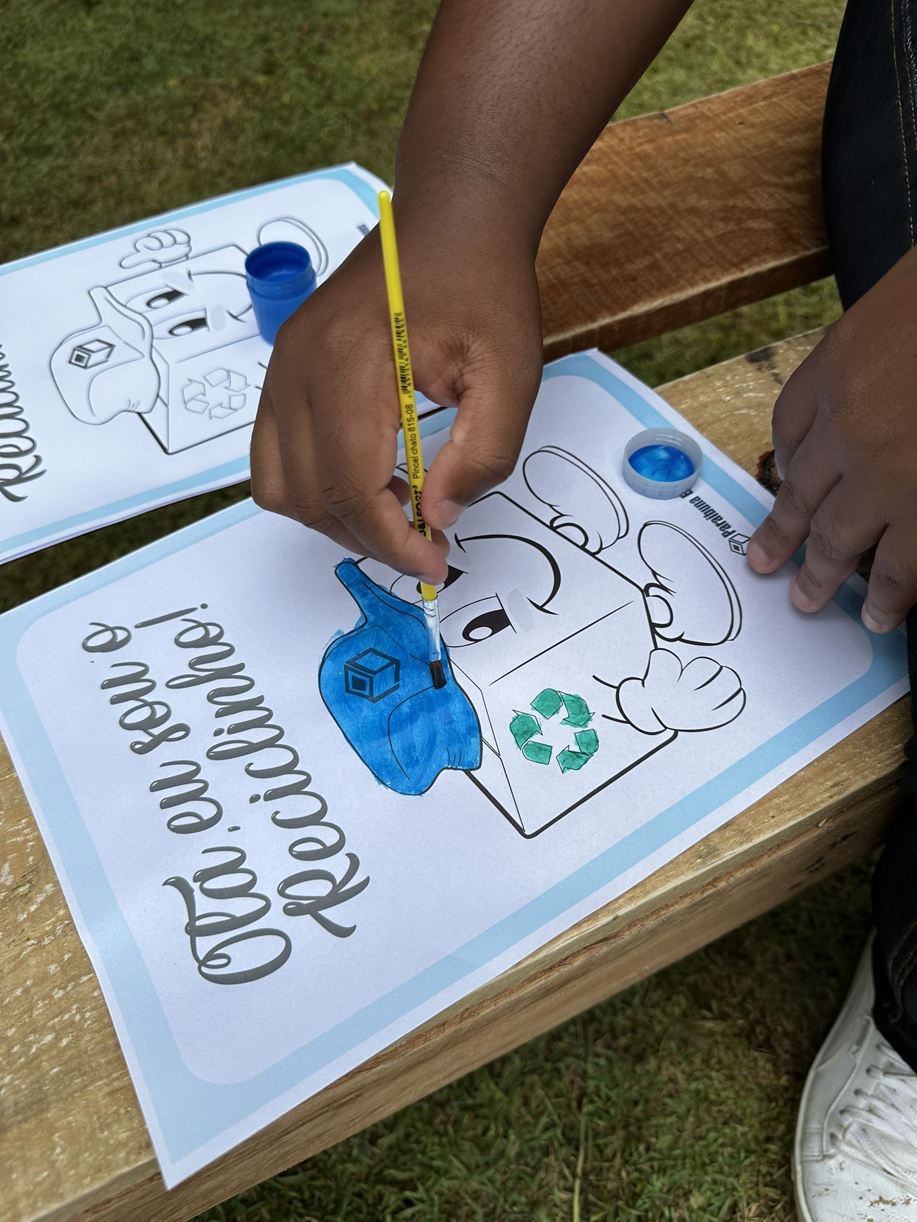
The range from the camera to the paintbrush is 43.2 centimeters.
